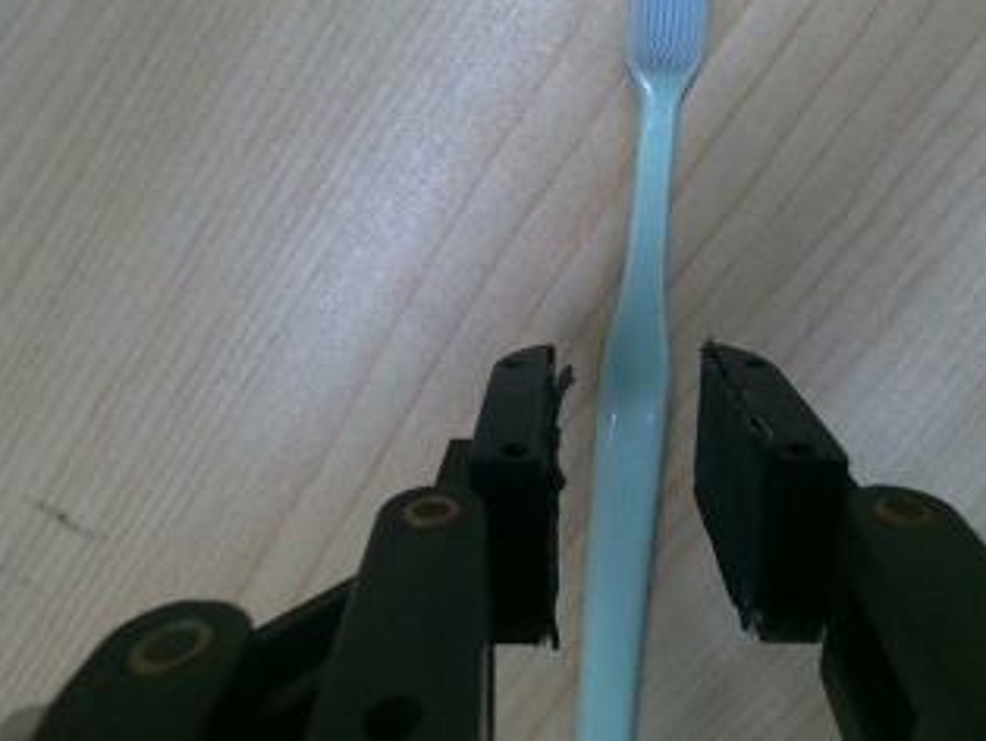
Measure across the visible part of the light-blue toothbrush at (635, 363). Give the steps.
True size ≈ 1.2 cm
Edge pixels: (604, 361), (667, 365)
Apparent size = √((667 − 604)² + (365 − 361)²) = 63 px
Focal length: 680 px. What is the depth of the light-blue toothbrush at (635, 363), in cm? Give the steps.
Distance = focal length × true size / apparent size = 680 × 1.2 / 63 = 13.0 cm
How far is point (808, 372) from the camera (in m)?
0.129
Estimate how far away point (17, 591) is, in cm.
15.5
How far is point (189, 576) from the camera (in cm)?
15.1
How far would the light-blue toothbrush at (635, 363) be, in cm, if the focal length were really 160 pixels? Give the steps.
Distance = focal length × true size / apparent size = 160 × 1.2 / 63 = 3.0 cm
